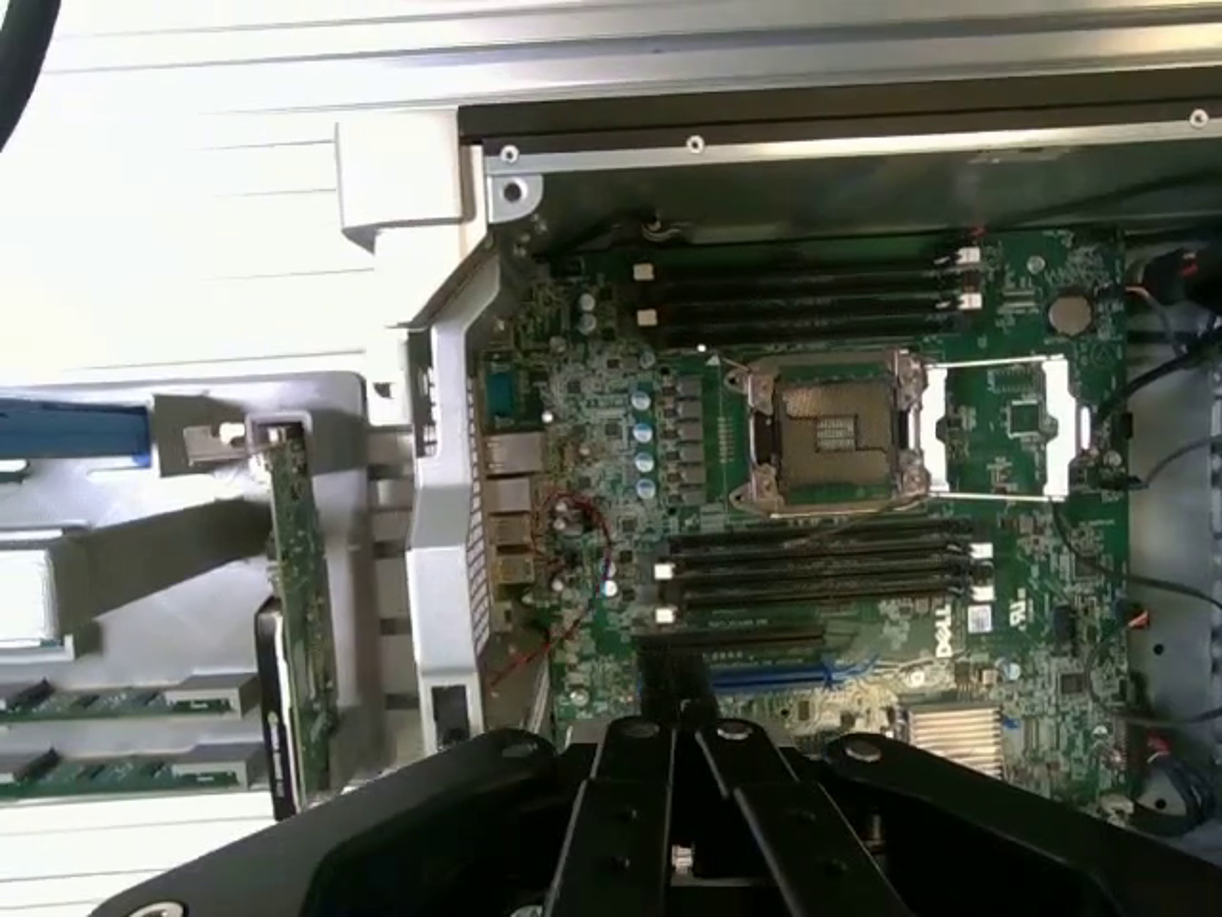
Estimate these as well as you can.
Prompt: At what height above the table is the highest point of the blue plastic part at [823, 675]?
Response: 2.3 cm

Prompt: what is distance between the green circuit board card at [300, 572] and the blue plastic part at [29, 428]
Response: 11.0 cm

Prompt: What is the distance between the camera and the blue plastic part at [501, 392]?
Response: 35.1 cm

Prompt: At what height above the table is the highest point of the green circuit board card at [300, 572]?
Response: 7.7 cm

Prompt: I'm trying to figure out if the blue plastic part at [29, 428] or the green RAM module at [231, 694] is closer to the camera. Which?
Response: The blue plastic part

